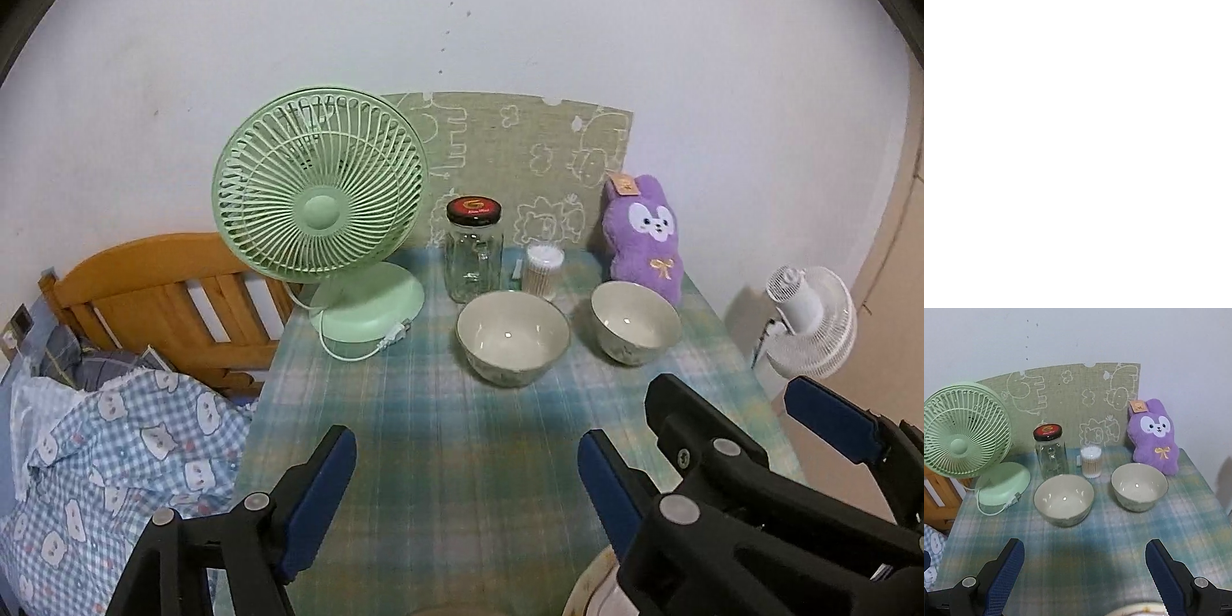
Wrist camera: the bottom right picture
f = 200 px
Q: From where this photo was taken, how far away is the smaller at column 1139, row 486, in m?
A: 0.445 m
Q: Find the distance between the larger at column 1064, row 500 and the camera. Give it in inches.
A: 17.0 in
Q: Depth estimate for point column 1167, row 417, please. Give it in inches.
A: 20.1 in
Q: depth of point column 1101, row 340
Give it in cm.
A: 44.5 cm
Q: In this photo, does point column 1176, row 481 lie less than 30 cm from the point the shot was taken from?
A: no
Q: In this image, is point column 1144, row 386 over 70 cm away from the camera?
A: no
